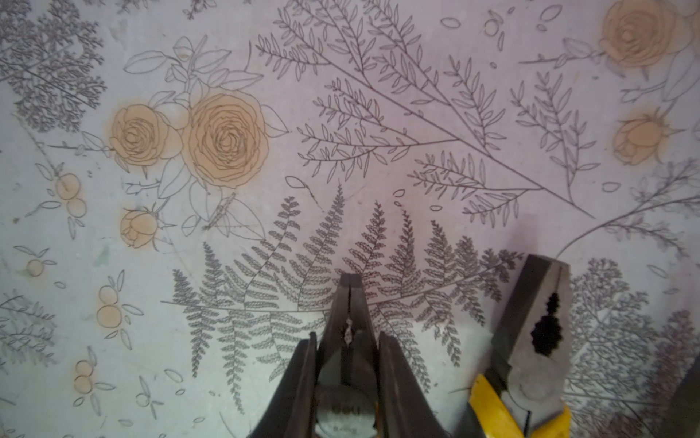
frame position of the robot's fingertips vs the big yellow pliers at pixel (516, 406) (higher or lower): Higher.
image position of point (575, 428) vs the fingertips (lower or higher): Lower.
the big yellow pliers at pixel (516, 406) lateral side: Right.
